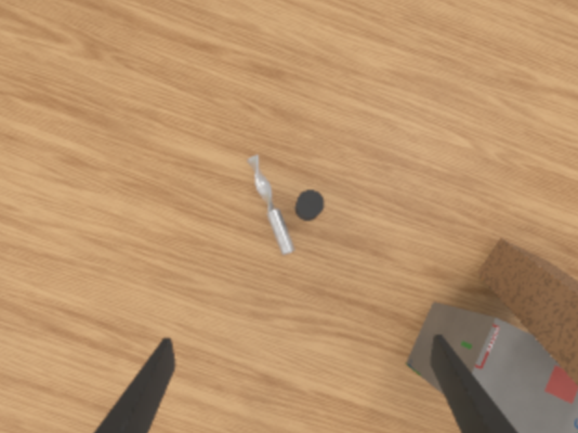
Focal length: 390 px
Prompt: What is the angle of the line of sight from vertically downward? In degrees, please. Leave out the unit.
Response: 7

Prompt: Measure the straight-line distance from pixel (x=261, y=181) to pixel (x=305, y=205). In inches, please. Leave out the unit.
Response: 1.9

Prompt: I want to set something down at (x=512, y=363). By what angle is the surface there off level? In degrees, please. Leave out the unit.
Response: 0

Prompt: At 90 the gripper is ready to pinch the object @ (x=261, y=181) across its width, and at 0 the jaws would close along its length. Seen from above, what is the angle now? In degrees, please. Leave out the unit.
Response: 70

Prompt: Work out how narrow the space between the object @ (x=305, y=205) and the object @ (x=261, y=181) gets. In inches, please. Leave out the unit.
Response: 0.5

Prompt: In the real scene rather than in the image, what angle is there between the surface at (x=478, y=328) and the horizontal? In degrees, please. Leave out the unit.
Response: 90

